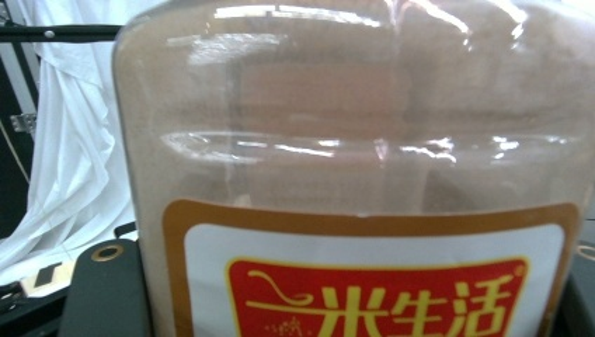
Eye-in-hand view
<question>dist the surface at (82, 136) to the surface at (52, 100)? Reply in plain English.</question>
<answer>A string stretched from the surface at (82, 136) to the surface at (52, 100) would measure 19 cm.</answer>
<question>The surface at (93, 141) is how far from the camera? Reply in plain English.</question>
<answer>The z-distance from the camera to the surface at (93, 141) is 147 cm.</answer>
<question>does the camera sit more than 68 cm from the surface at (86, 129)</question>
<answer>Yes.</answer>
<question>What depth would a depth sensor at the camera report for the surface at (75, 135)? Reply in plain English.</question>
<answer>The depth at the surface at (75, 135) is 142 cm.</answer>
<question>Is distance camera to the surface at (70, 215) smaller than 300 cm?</question>
<answer>Yes.</answer>
<question>What distance separates the surface at (70, 215) from the surface at (86, 129)? Reply in plain English.</question>
<answer>The direct distance between the surface at (70, 215) and the surface at (86, 129) works out to 42 cm.</answer>
